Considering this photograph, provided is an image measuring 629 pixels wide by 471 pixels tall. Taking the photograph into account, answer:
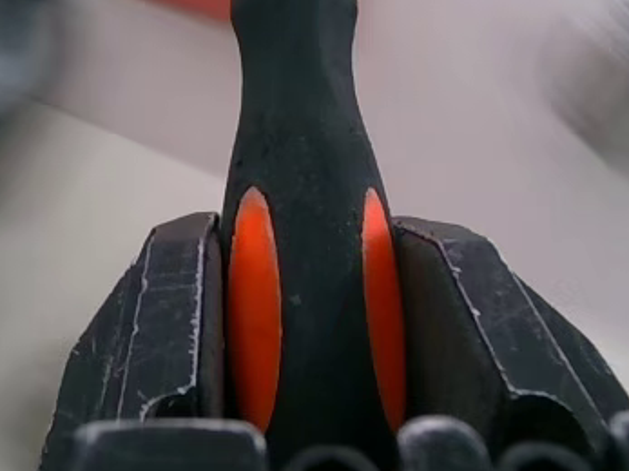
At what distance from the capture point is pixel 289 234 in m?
0.087

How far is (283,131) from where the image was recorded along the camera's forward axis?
0.317 ft

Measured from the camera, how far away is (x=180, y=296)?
73 millimetres

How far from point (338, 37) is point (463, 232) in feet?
0.129

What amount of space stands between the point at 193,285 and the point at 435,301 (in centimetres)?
2.6

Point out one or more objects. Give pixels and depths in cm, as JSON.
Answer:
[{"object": "orange-and-black screwdriver", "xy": [301, 149], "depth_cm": 9.5}]

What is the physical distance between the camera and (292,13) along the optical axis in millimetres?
108

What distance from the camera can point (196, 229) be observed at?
94 millimetres

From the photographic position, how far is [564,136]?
1.212 feet

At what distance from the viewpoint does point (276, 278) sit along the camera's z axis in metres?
0.083

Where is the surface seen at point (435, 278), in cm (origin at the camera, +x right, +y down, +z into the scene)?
(1.3, 0.5, 8.0)

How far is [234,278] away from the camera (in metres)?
0.086

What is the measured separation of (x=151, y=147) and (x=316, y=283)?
20.2cm

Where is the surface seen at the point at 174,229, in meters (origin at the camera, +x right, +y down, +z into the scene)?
(-0.019, -0.001, 0.095)

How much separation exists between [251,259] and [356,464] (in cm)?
3.1
